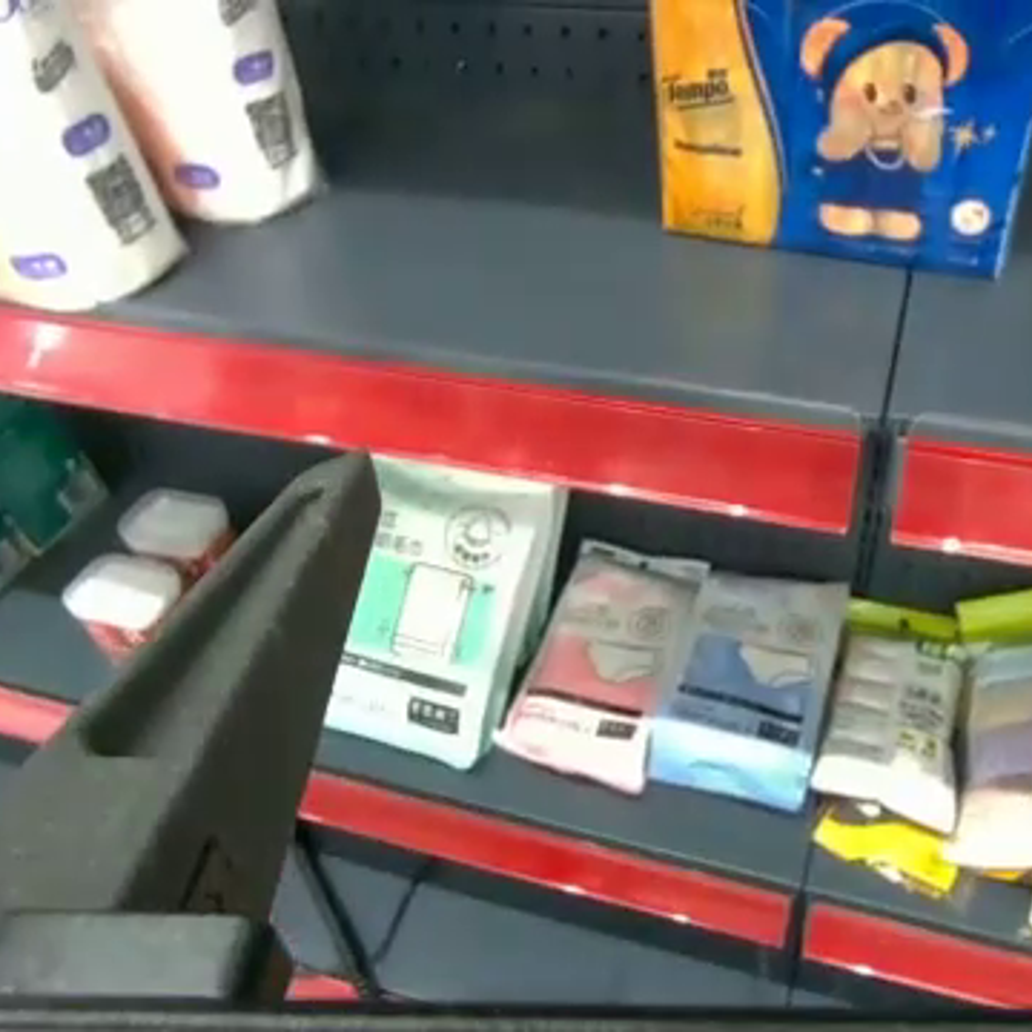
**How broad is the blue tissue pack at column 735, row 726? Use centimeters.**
around 10.3 cm

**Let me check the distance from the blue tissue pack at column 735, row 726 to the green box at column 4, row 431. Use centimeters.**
around 68.0 cm

